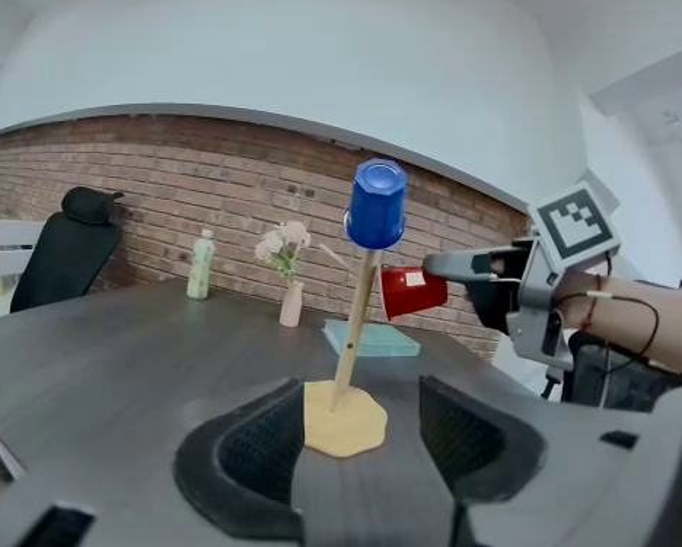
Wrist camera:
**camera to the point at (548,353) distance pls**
140 mm

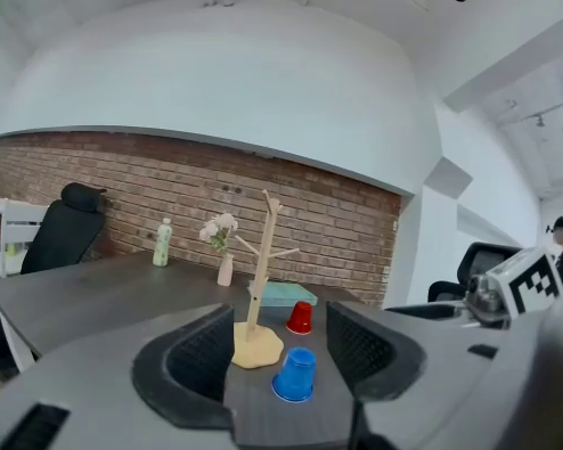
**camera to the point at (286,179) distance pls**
965 mm

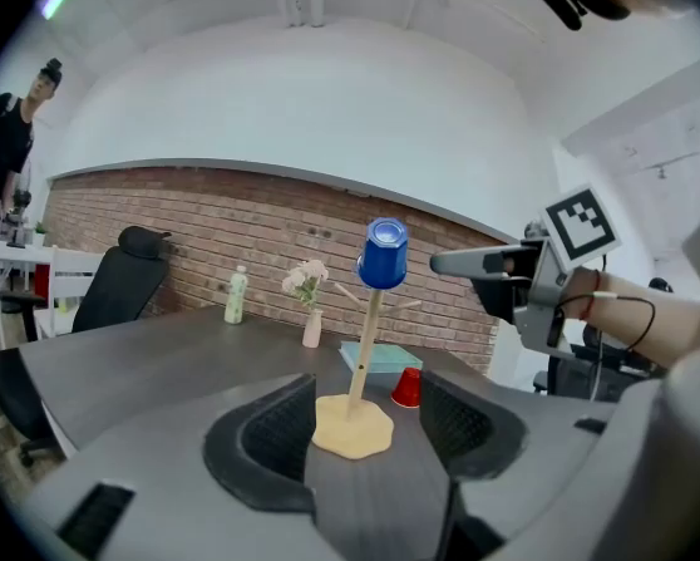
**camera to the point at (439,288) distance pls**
896 mm

